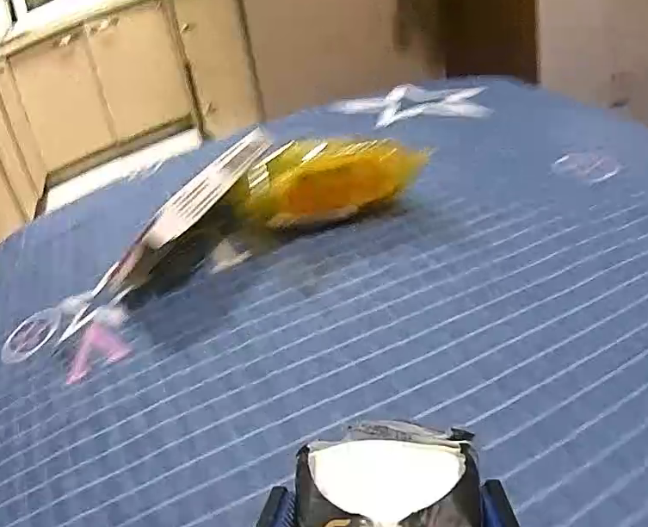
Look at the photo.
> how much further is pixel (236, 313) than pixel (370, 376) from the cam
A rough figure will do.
54 millimetres
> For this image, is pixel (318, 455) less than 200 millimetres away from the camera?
Yes
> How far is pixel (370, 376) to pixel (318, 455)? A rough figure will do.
95 millimetres
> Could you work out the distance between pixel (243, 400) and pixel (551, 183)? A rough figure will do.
247 millimetres
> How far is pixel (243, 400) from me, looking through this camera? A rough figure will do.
210 millimetres
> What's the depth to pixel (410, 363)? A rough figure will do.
210 millimetres
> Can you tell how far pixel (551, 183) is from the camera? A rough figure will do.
330 millimetres
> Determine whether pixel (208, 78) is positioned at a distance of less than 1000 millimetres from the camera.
No
